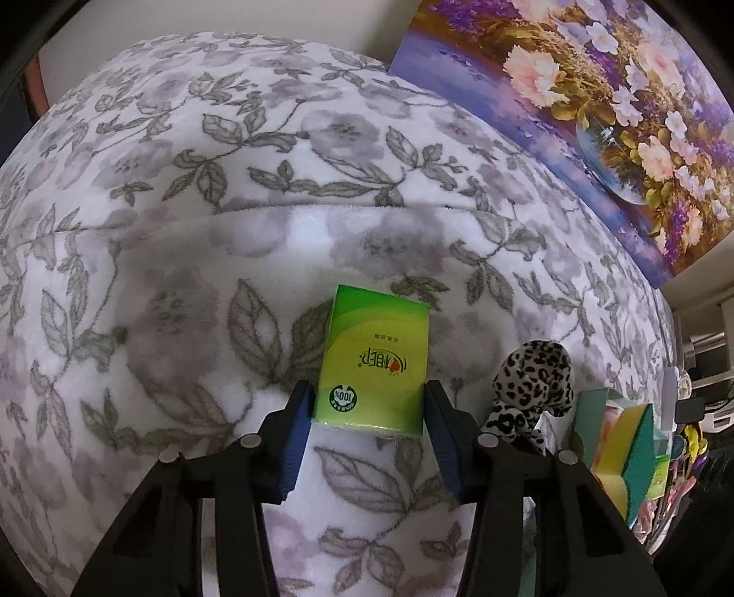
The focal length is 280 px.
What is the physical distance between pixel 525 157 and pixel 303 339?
326mm

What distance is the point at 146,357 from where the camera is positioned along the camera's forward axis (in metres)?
0.110

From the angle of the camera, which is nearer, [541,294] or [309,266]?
[309,266]

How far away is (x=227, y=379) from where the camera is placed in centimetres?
12.1

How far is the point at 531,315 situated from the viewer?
7.29 inches

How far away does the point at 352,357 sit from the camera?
114mm

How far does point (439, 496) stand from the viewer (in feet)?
0.434

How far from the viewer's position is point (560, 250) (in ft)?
0.660

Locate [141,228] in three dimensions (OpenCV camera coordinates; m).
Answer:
(-0.136, -0.053, 0.124)

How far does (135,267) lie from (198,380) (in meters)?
0.077

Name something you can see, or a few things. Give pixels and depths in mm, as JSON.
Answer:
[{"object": "green tissue pack", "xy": [375, 362], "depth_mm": 116}, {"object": "floral blanket", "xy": [183, 206], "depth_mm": 136}]

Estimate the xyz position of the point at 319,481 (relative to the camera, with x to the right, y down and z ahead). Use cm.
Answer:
(-2.3, 8.2, 12.0)

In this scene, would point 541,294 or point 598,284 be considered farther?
point 598,284

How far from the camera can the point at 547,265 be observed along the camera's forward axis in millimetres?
206

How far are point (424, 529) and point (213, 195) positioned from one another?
9.24 inches

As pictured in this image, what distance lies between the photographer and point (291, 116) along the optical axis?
7.08 inches

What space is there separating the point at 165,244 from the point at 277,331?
0.271ft

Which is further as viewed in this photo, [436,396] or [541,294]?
[541,294]
